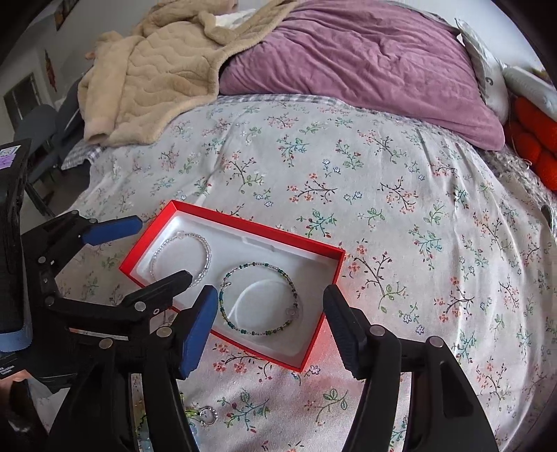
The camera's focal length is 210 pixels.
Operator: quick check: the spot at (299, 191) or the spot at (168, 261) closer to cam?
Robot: The spot at (168, 261).
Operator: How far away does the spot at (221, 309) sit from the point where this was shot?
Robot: Roughly 6.0 in.
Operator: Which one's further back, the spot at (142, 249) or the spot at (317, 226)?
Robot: The spot at (317, 226).
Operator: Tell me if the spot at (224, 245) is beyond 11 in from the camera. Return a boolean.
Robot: False
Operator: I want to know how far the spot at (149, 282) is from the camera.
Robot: Roughly 6.8 in.
